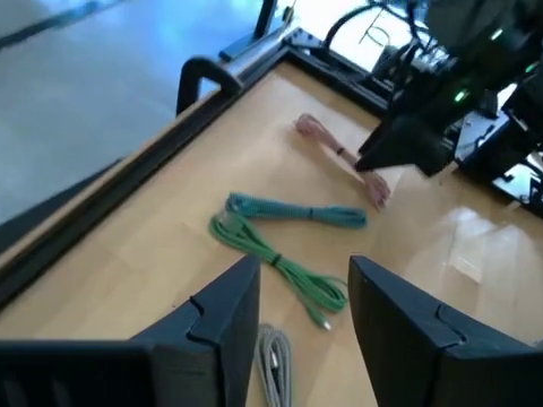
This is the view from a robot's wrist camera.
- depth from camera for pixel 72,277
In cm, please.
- 30.5 centimeters.
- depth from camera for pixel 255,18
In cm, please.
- 232.4 centimeters.
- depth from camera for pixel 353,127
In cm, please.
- 54.6 centimeters.
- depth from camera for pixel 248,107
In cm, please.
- 49.6 centimeters.
